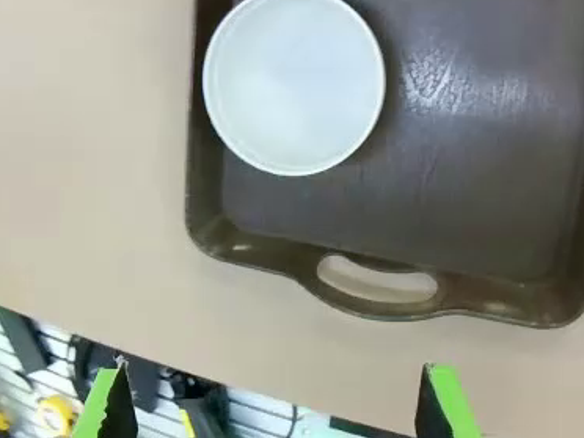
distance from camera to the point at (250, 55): 14.1 inches.
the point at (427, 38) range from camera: 13.5 inches.
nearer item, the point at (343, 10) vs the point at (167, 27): The point at (343, 10).
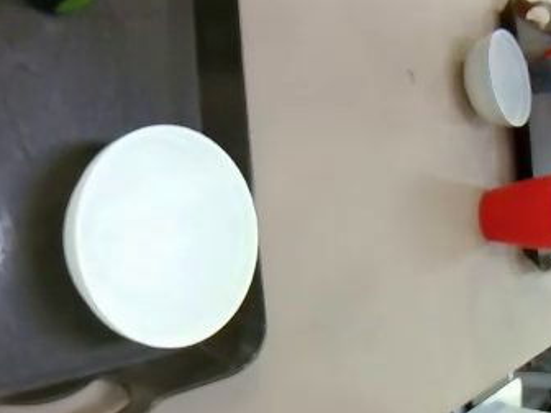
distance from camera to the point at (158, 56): 14.3 inches.
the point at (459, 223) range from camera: 24.7 inches.
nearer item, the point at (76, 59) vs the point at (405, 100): The point at (76, 59).
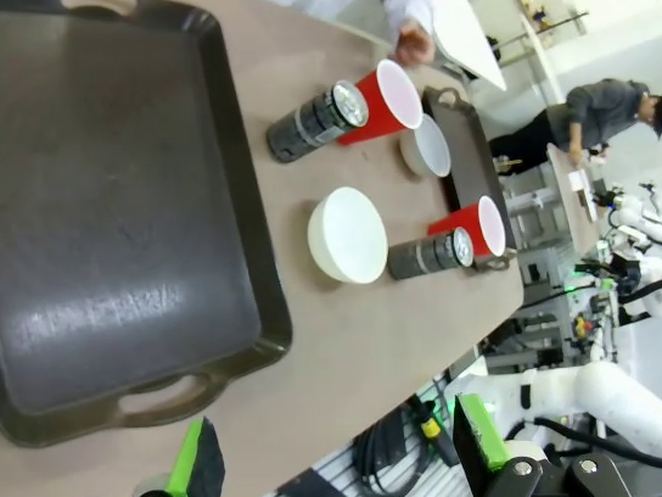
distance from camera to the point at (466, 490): 37.0 inches.
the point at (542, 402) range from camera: 33.6 inches.
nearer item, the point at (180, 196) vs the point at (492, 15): The point at (180, 196).
